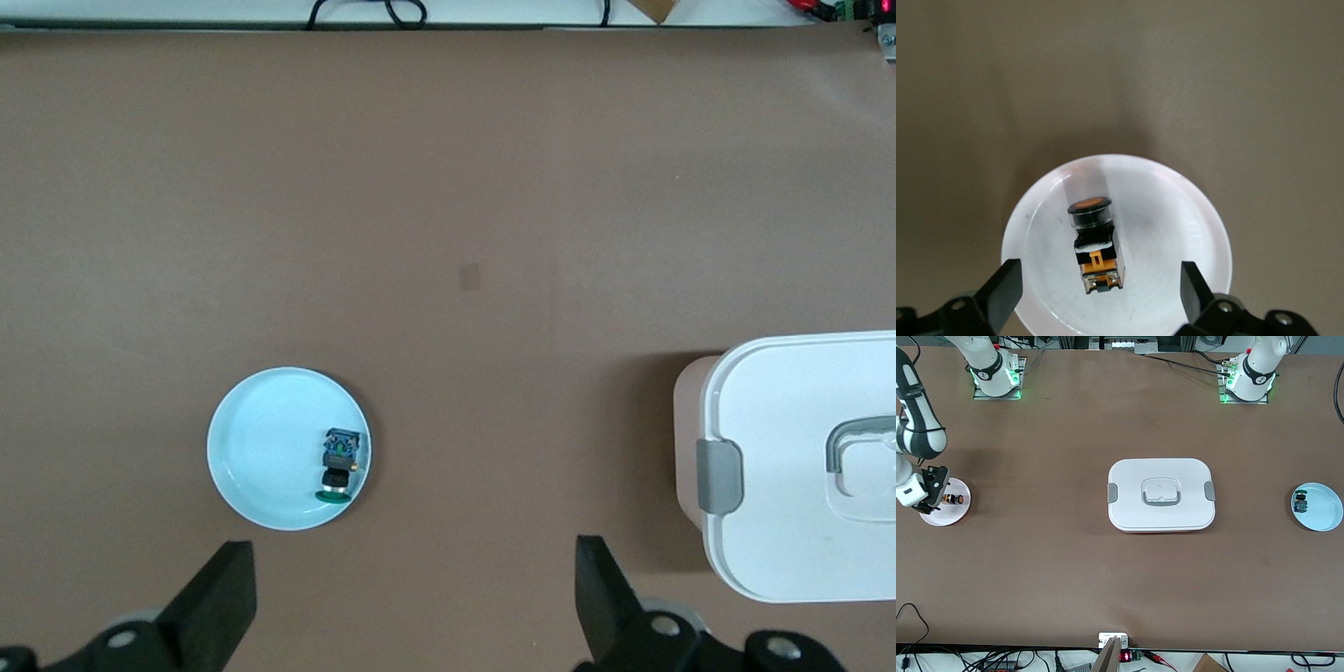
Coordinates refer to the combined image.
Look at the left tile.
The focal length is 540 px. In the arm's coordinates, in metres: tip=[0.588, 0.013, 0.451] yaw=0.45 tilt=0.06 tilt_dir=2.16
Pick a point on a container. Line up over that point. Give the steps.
Container: at (798, 462)
Where the gripper would land: (448, 383)
Gap right in the picture ~ 0.307 m
Gap up in the picture ~ -0.059 m
Picture right, in the arm's axes = (cos(yaw), sin(yaw)) = (cos(0.45), sin(0.45)) = (0.900, 0.435)
Picture up, in the arm's axes = (-sin(yaw), cos(yaw)) = (-0.435, 0.900)
Move = gap right * picture right + gap up * picture up = 0.307 * (0.900, 0.435) + (-0.059) * (-0.435, 0.900) = (0.302, 0.080) m
Target = tip + move = (0.588, 0.013) + (0.302, 0.080) = (0.890, 0.093) m
Length of the move = sqrt(0.302**2 + 0.080**2) = 0.312 m
Lined up before the move (within 0.02 m)? 0.312 >= 0.02, so no
